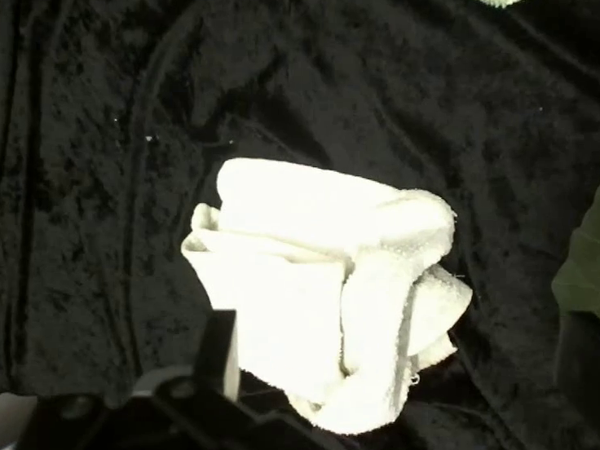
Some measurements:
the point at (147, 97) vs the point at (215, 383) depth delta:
321 mm
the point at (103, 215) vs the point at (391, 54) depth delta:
103 mm
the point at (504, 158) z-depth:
363 mm
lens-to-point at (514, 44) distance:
350 mm
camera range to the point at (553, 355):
376 mm
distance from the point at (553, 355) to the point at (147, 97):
331 mm
